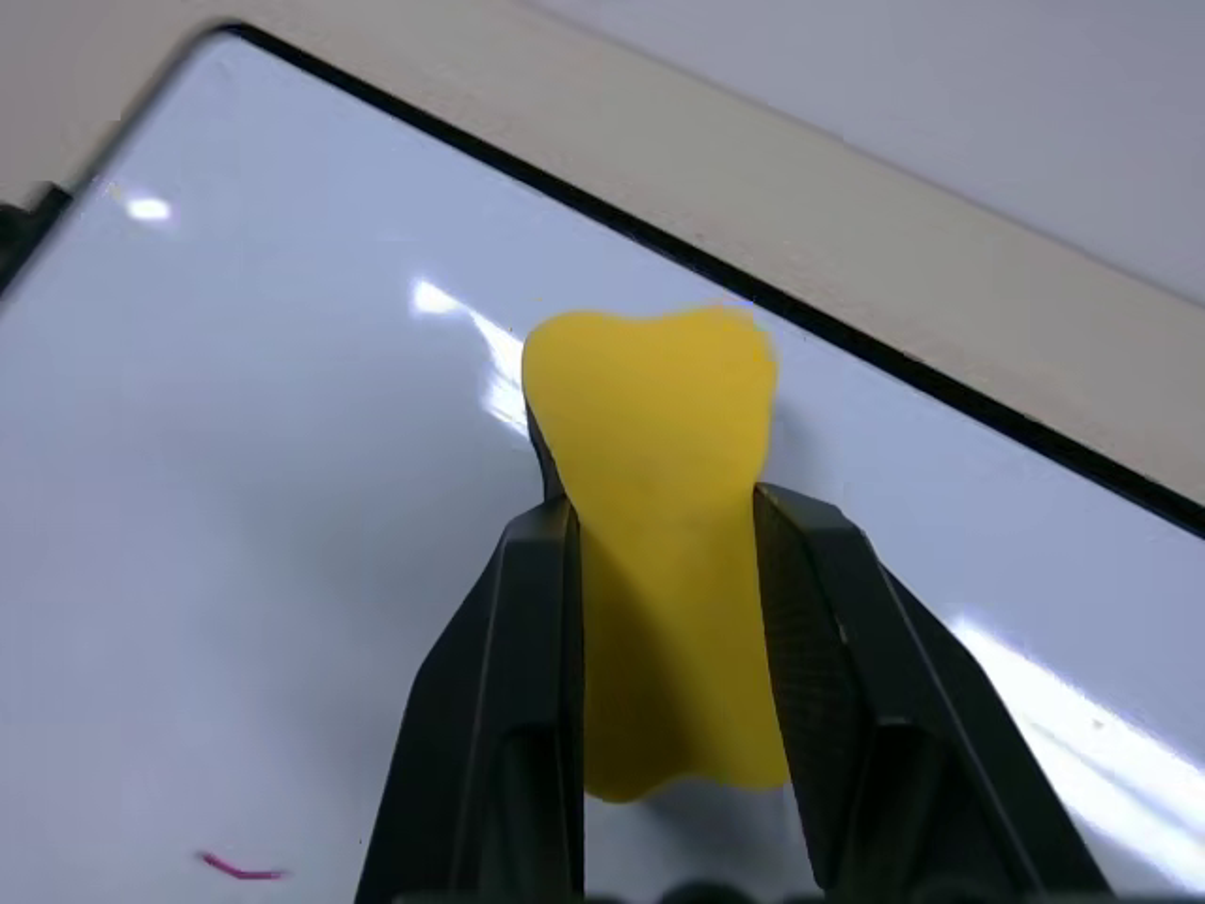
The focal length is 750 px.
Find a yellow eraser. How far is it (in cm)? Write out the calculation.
Pixel: (663, 507)
Edge pixels: (647, 319), (666, 782)
Apparent size = √((666 − 647)² + (782 − 319)²) = 463 px
True size ≈ 6.3 cm
Distance = focal length × true size / apparent size = 750 × 6.3 / 463 = 10.2 cm
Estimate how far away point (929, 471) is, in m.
0.13
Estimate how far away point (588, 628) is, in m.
0.10
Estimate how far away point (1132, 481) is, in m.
0.12
